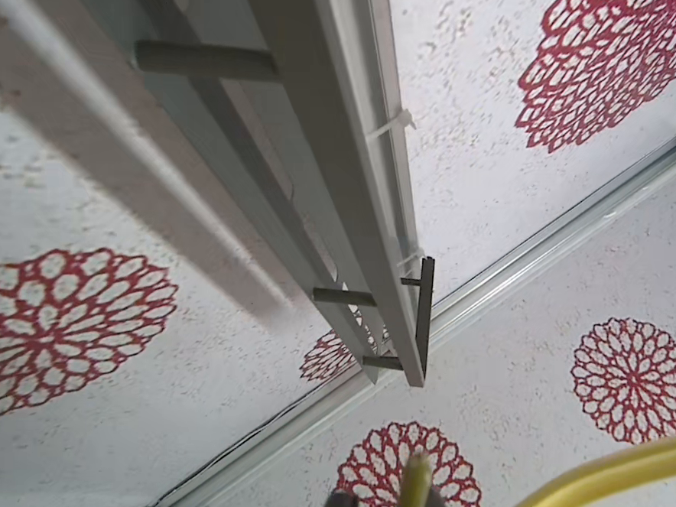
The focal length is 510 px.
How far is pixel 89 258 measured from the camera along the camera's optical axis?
323 mm

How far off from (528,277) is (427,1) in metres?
0.58

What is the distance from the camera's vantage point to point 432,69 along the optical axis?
0.34 meters

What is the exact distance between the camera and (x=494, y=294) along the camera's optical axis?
0.77m

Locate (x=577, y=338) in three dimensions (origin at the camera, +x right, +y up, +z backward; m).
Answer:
(0.359, -0.118, -0.737)

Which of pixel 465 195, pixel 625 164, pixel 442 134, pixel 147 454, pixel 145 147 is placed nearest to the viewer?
pixel 145 147

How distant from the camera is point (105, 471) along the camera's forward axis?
1.927 ft

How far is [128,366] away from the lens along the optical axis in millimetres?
446

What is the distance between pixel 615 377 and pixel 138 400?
61.6 centimetres

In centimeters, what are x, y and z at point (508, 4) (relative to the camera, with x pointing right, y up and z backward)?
(11.2, 15.4, -32.0)

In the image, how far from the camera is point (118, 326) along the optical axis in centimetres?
39.6

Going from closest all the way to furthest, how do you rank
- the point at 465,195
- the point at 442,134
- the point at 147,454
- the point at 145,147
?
the point at 145,147 → the point at 442,134 → the point at 465,195 → the point at 147,454

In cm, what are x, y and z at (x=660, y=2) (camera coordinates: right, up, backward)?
(28.1, 20.5, -40.8)

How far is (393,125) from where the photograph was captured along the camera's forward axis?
0.976 ft

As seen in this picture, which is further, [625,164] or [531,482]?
[625,164]

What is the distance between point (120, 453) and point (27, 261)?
1.109 ft

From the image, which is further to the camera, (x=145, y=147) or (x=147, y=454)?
(x=147, y=454)

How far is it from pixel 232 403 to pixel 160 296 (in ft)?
0.91

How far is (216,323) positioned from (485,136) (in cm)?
28.3

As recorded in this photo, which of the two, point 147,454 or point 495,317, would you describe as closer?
point 147,454

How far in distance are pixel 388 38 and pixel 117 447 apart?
48.3cm

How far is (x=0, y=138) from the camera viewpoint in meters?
0.24

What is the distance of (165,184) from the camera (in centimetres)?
30.6
